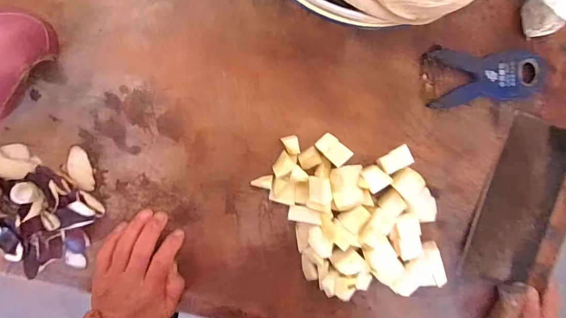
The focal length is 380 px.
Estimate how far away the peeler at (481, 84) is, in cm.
43.7
